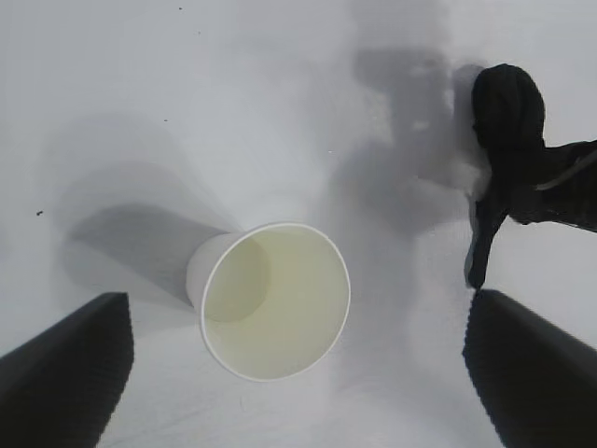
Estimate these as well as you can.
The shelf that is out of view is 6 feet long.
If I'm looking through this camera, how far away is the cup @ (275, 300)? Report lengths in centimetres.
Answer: 27.5
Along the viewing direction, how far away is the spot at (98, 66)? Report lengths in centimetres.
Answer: 24.5
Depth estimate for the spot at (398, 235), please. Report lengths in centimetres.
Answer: 32.6
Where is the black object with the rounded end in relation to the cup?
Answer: It is to the right of the cup and further up in the view.
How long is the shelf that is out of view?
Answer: The shelf is 6 feet long.
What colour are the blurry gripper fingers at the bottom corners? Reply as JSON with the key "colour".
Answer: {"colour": "black"}
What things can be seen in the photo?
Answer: There is a pale cup, a black object with a rounded end, and two dark gripper fingers on a light surface.
